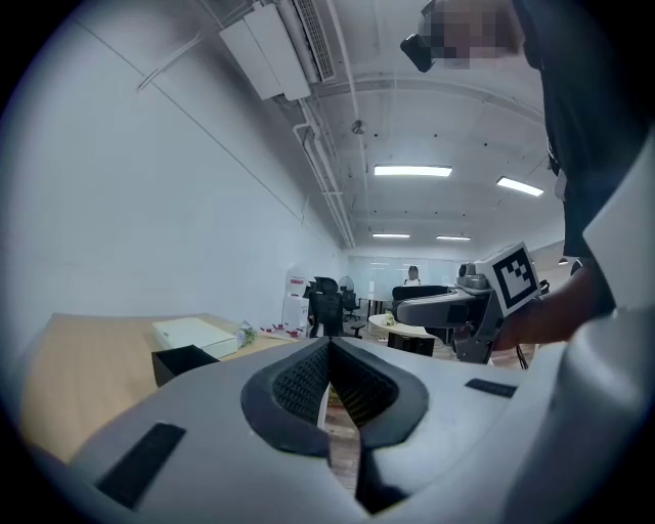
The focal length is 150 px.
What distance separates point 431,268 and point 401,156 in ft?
11.989

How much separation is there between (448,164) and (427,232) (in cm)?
284.2

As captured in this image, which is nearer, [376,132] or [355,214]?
[376,132]

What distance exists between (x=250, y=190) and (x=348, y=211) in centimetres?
287.6

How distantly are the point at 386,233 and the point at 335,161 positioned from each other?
10.748 feet

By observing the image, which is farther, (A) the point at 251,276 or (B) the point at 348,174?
(B) the point at 348,174

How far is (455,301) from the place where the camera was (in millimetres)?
137

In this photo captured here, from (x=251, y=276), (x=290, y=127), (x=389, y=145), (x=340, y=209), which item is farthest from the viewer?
(x=340, y=209)

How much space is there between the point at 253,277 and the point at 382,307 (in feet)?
14.078

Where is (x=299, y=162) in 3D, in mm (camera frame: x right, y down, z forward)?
(-510, -1713, 2355)

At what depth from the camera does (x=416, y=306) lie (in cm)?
14.9

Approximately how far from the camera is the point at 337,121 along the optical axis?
1.972 metres

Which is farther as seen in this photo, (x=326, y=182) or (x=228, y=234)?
(x=326, y=182)

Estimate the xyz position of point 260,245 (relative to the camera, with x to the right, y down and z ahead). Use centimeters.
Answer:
(-76.7, -19.1, 163.9)

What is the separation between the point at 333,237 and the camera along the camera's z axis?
4491mm

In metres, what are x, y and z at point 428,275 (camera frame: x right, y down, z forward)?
(3.245, 0.449, 4.564)

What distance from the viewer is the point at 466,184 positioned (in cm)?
271.5

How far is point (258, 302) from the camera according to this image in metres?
1.625

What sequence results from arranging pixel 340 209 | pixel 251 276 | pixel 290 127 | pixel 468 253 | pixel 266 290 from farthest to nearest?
pixel 468 253 > pixel 340 209 > pixel 290 127 > pixel 266 290 > pixel 251 276

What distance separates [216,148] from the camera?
0.943 metres

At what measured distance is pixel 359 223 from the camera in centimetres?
534.4

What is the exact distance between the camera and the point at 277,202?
1.900 meters

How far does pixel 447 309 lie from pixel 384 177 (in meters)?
3.794
